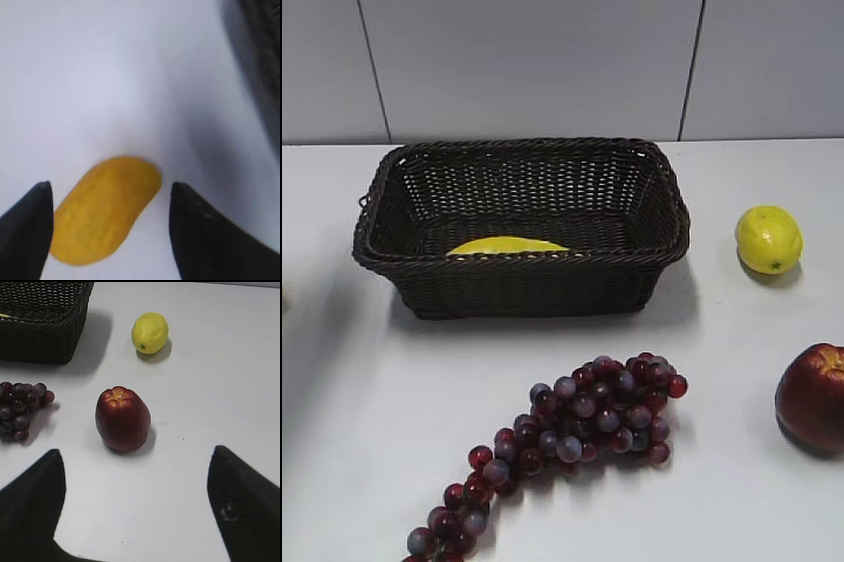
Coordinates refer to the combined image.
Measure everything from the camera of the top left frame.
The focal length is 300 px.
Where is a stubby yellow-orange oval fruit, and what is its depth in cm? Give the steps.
Pixel: (105, 208)
Opposite edges: (73, 187), (129, 231)
Span in pixels = √((129 - 73)² + (231 - 187)²) = 71 px
Actual span ≈ 5.9 cm
Depth = focal length · actual span / span in pixels = 300 · 5.9 / 71 = 24.9 cm
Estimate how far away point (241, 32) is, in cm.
26.6
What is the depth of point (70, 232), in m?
0.234
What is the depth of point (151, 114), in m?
0.273
